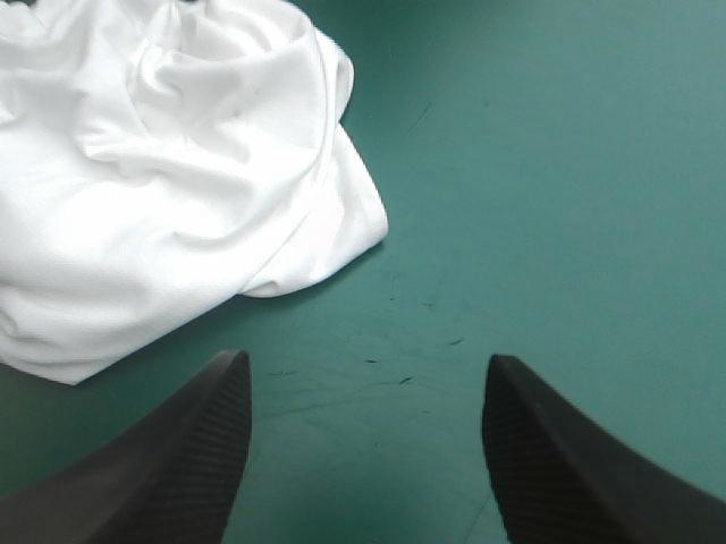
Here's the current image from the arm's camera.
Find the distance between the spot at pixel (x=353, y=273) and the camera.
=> Approx. 297 mm.
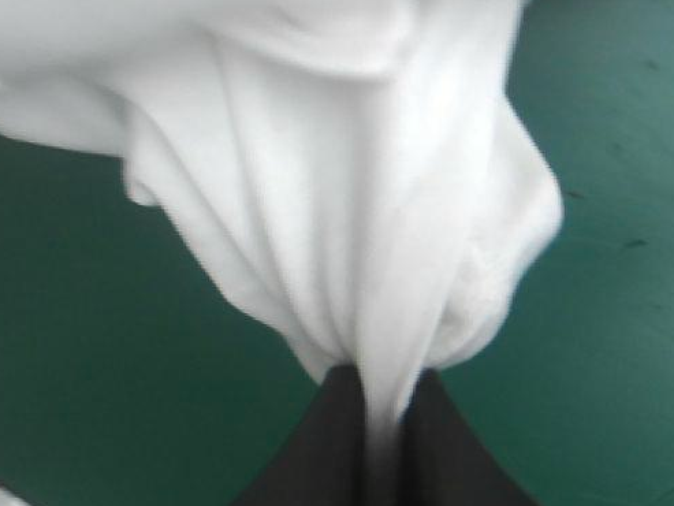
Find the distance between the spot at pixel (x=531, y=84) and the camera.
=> Approx. 165 mm.
